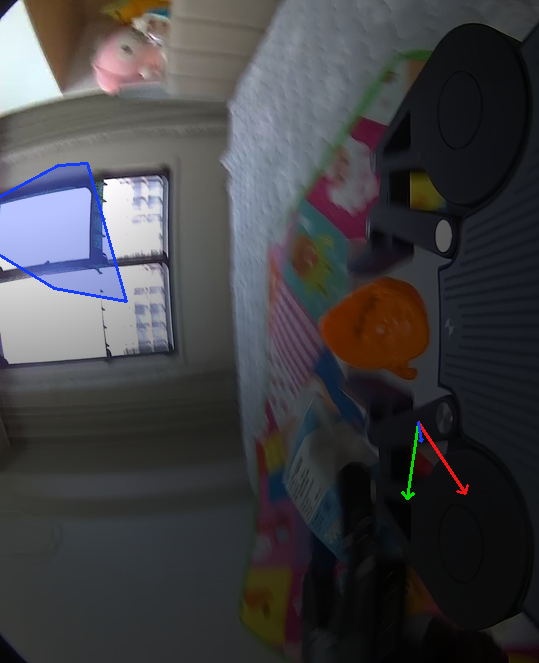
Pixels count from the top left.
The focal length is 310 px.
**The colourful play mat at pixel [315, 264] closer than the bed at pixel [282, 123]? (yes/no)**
Yes.

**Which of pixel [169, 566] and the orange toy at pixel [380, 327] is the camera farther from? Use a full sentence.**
As for pixel [169, 566] and the orange toy at pixel [380, 327], the farther away is pixel [169, 566].

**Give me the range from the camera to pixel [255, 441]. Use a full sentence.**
From where the picture was taken, pixel [255, 441] is about 93.0 cm away.

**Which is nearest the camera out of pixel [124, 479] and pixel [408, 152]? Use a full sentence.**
Between pixel [124, 479] and pixel [408, 152], the one that comes first in depth is pixel [408, 152].

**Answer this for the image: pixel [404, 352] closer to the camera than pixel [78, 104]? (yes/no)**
Yes.

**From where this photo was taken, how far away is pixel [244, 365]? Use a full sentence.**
The distance from the camera to pixel [244, 365] is 126.0 cm.

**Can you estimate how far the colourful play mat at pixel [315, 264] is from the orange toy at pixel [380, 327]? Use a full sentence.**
The 3D distance between the orange toy at pixel [380, 327] and the colourful play mat at pixel [315, 264] comes to 46.2 cm.

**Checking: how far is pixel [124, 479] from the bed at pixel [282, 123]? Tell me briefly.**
Straight-line distance, pixel [124, 479] to the bed at pixel [282, 123]: 188.2 cm.

